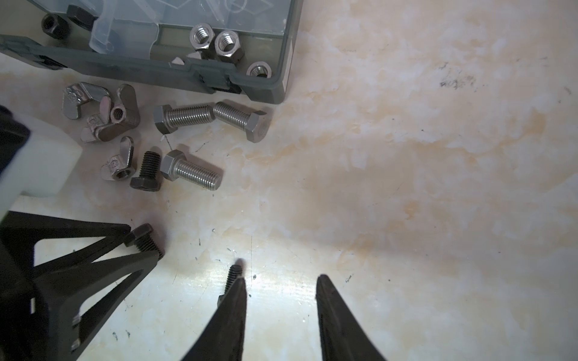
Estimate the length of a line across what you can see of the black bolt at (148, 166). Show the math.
True span ≈ 3.6 cm
Endpoints: (144, 190), (151, 151)
Span in the image = √((151 − 144)² + (190 − 151)²) = 40 px
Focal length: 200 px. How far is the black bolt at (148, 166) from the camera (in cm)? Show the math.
Distance = focal length × true span ÷ span in the image = 200 × 3.6 ÷ 40 = 18.0 cm
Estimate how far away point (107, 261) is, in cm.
14.2
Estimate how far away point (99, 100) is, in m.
0.213
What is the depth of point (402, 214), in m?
0.172
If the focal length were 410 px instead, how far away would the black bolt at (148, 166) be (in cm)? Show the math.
Distance = focal length × true span ÷ span in the image = 410 × 3.6 ÷ 40 = 36.9 cm
